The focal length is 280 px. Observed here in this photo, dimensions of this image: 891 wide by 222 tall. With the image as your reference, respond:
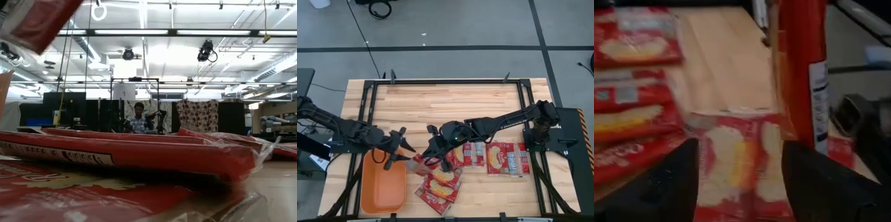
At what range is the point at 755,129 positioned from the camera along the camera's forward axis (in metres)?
0.380

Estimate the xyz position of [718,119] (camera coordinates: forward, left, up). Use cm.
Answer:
(39.4, 3.4, -1.1)

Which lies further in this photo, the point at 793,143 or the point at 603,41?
the point at 603,41

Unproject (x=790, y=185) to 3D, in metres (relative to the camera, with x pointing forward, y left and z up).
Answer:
(0.098, -0.016, -0.025)

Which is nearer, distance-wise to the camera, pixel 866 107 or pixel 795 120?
pixel 795 120

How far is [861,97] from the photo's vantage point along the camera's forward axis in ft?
1.376

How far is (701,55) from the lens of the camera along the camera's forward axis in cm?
52.1

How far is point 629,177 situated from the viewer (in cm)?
30.5

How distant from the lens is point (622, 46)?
1.562ft

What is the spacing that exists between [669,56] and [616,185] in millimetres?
249

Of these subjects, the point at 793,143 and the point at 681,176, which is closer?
the point at 681,176

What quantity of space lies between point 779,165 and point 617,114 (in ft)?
0.713

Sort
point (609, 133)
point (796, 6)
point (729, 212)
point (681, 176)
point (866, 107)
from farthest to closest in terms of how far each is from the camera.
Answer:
point (866, 107), point (609, 133), point (729, 212), point (796, 6), point (681, 176)

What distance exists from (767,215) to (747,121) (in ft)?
0.455

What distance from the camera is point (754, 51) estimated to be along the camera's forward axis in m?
0.560

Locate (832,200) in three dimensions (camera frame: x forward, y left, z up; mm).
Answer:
(71, -22, -22)

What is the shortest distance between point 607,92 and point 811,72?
0.337 meters

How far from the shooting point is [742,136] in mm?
366

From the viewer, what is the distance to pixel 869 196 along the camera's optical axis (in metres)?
0.065

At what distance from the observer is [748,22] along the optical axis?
2.150 ft

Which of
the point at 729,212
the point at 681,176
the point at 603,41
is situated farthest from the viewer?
the point at 603,41

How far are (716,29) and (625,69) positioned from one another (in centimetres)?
23.6
